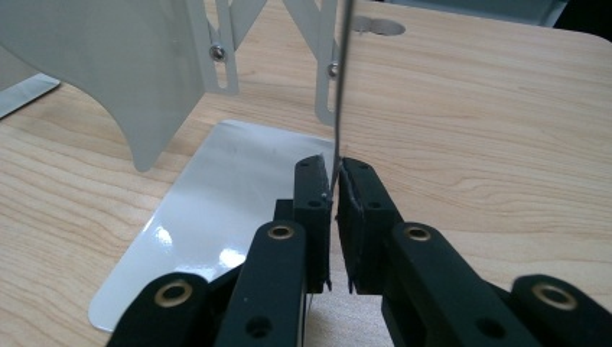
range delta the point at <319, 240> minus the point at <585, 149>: -5.3 inches
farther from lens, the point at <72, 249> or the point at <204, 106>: The point at <204, 106>
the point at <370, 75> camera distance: 10.5 inches
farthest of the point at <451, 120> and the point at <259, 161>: The point at <451, 120>
